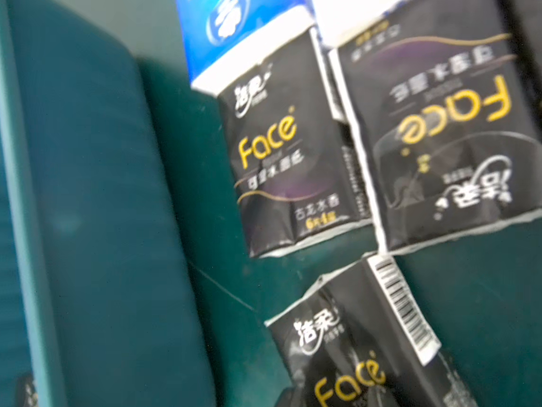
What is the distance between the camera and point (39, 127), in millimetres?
About 126 millimetres
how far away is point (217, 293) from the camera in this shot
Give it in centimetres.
About 14.7 centimetres
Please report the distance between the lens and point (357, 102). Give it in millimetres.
About 94 millimetres
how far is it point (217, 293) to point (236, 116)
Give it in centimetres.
About 7.3 centimetres
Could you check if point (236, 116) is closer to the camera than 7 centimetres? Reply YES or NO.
NO
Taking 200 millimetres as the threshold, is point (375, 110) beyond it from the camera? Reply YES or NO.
NO
